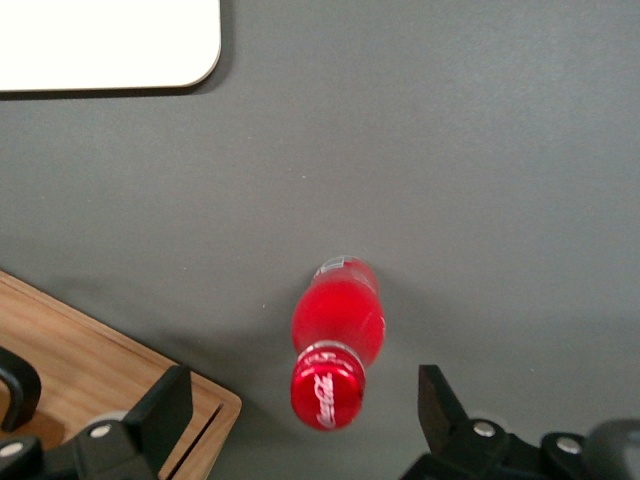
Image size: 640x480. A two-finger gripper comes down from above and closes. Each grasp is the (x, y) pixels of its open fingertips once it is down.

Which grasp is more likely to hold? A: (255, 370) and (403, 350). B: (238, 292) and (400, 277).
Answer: A

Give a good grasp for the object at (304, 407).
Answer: [[272, 358], [384, 369]]

